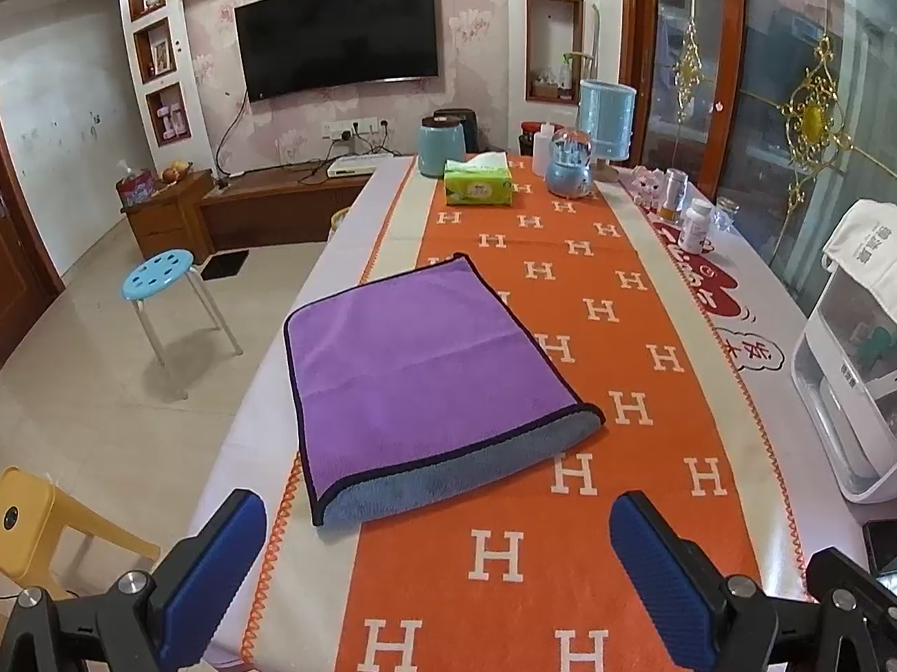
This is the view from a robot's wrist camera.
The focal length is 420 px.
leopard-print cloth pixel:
Leopard-print cloth not found.
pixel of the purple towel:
(422, 378)
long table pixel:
(774, 323)
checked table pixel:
Checked table not found.
